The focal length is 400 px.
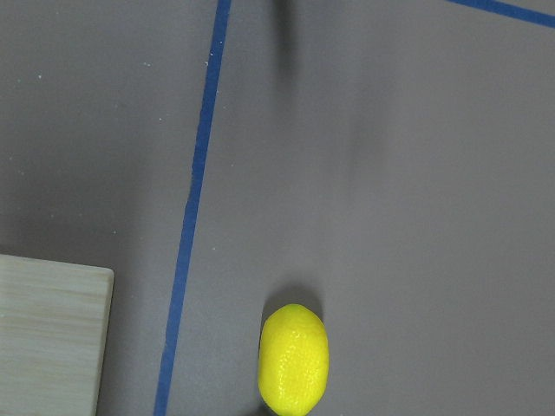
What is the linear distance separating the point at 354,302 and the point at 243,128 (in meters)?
0.170

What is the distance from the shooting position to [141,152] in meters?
0.308

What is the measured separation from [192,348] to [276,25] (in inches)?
10.45

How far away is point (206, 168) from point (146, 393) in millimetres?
186

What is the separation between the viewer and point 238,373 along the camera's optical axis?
1.074 ft

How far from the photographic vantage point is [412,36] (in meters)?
0.329

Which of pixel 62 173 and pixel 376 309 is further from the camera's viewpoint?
pixel 376 309

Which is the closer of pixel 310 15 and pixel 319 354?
pixel 319 354

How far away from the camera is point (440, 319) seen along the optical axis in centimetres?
34.7

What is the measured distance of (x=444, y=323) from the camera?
348mm

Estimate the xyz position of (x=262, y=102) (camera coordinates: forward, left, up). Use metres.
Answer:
(0.317, 0.013, 0.082)

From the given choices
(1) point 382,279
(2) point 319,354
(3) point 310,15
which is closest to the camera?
(2) point 319,354

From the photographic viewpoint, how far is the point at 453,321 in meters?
0.349

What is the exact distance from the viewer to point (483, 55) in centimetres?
33.7

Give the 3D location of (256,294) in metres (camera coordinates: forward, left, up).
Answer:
(0.326, 0.018, -0.071)

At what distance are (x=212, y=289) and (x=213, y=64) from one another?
177 millimetres

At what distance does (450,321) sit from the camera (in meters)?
0.348

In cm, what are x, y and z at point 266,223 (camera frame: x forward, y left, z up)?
(32.4, 1.0, -1.3)

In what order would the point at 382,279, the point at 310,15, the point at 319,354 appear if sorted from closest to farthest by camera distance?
the point at 319,354 → the point at 310,15 → the point at 382,279

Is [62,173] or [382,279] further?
[382,279]

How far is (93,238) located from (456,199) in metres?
0.298

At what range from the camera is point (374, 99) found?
12.92 inches

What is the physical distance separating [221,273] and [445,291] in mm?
192
